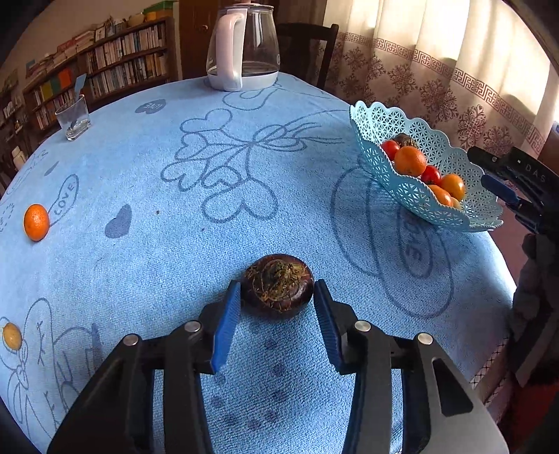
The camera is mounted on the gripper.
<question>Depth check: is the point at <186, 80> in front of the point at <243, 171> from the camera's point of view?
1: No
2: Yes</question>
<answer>1</answer>
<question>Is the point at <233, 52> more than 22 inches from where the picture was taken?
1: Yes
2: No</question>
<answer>2</answer>
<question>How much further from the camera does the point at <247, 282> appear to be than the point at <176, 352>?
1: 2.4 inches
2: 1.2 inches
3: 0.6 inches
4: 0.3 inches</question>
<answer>1</answer>
